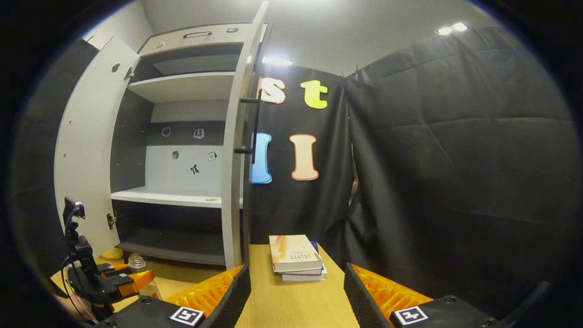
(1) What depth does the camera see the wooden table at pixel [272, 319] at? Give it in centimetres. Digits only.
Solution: 37.4
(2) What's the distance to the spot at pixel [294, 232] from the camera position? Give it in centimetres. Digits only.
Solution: 109.5
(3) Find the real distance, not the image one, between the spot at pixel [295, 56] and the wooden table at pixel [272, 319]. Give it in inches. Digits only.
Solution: 73.3
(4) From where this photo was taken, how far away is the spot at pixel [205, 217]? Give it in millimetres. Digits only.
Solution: 751
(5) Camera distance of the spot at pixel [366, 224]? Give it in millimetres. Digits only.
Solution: 981
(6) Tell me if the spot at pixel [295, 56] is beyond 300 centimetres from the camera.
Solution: No.
